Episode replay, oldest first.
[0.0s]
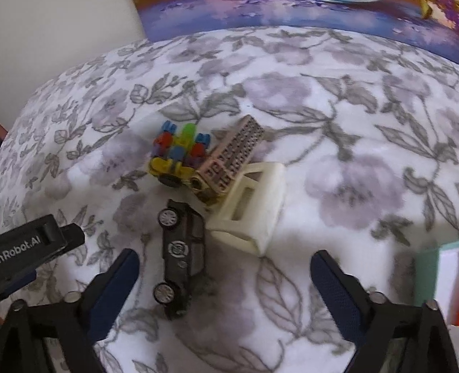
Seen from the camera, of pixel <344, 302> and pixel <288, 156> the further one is pixel <288, 156>.
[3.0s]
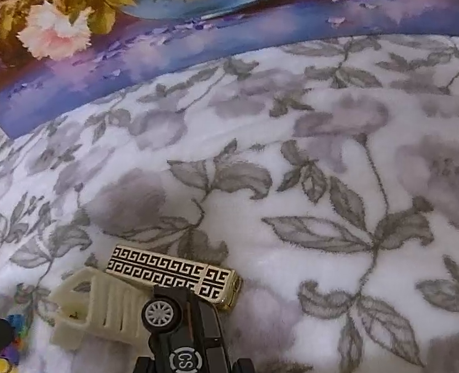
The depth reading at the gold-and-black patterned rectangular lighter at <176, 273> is 171 millimeters.
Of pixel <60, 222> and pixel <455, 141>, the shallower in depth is pixel <455, 141>.
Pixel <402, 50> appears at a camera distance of 255 millimeters.
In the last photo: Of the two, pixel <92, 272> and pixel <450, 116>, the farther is pixel <450, 116>.
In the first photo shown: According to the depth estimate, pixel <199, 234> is 127 millimeters from the camera.
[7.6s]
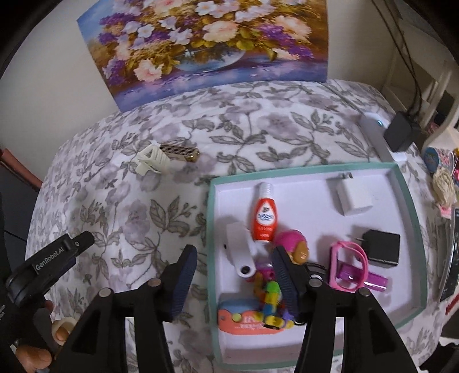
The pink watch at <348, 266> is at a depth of 162 millimeters.
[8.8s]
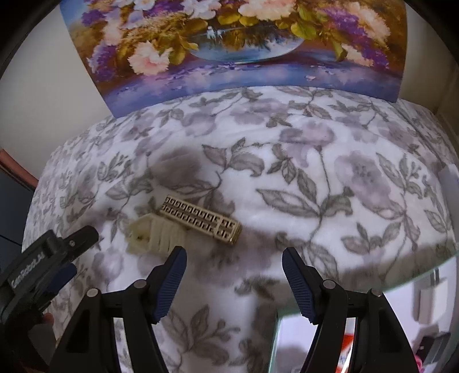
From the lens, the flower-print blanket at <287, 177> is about 165 millimeters away.
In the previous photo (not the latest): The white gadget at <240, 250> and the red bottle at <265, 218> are 52 millimeters apart.
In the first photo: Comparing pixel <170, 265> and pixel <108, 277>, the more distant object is pixel <170, 265>.
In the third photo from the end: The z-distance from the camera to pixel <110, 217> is 217 millimeters.
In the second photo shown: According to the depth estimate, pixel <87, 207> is 221 millimeters from the camera.
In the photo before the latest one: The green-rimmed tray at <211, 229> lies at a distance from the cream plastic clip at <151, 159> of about 139 millimeters.
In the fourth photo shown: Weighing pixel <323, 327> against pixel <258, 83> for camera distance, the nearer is pixel <323, 327>.
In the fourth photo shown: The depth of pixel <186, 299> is 139 millimeters.
